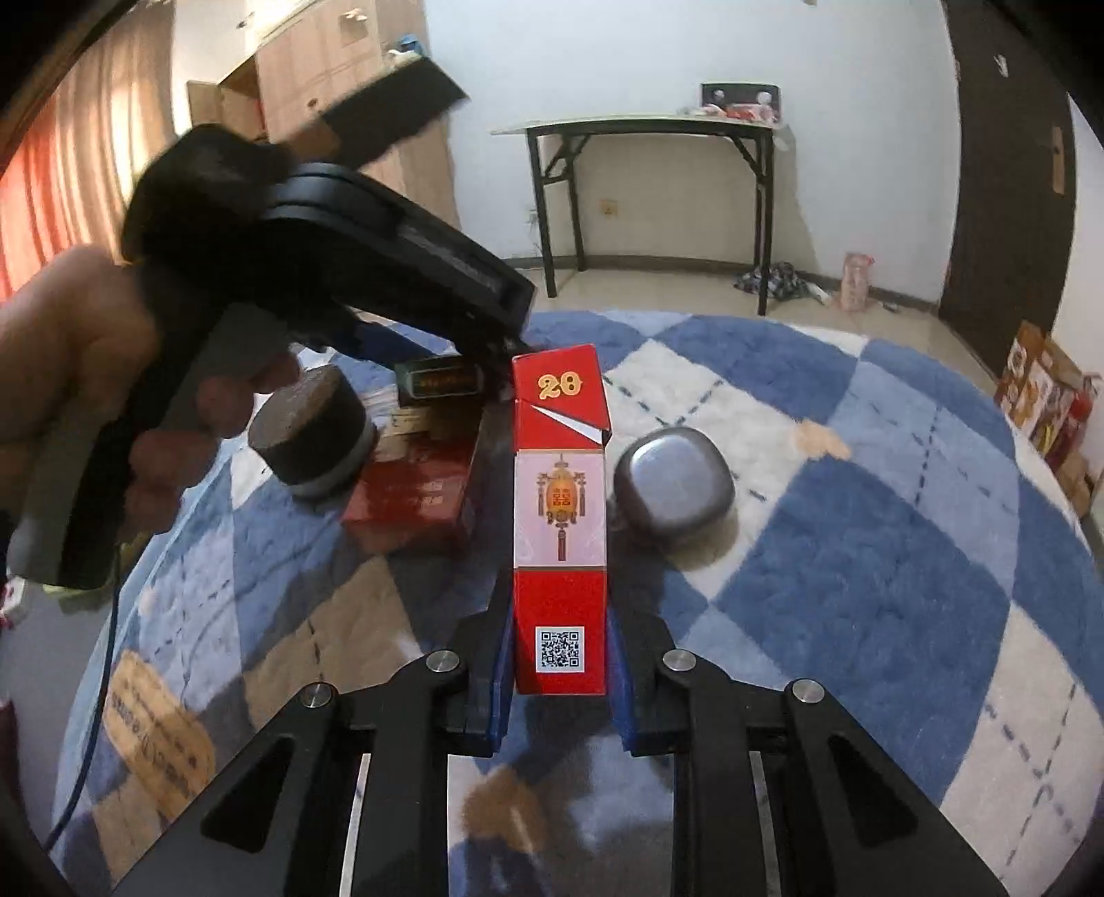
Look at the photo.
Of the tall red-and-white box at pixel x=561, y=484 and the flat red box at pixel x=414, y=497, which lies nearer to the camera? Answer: tall red-and-white box
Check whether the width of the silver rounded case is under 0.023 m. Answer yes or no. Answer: no
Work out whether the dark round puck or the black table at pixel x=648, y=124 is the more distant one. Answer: black table
